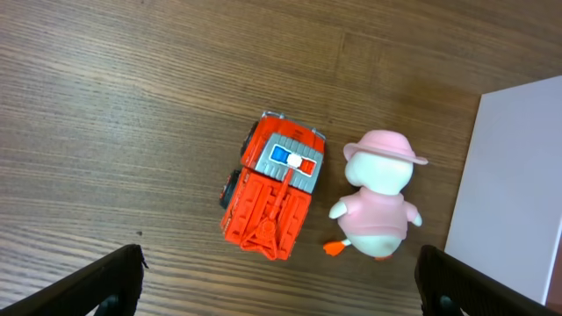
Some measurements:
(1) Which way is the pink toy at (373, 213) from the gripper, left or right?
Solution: right
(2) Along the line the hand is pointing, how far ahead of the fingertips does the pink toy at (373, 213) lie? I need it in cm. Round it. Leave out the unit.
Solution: 11
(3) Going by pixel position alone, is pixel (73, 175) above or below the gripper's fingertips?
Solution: above
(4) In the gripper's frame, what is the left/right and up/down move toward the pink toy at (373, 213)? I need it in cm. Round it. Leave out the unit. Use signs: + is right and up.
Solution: (7, -6)
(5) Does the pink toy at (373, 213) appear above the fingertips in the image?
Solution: yes
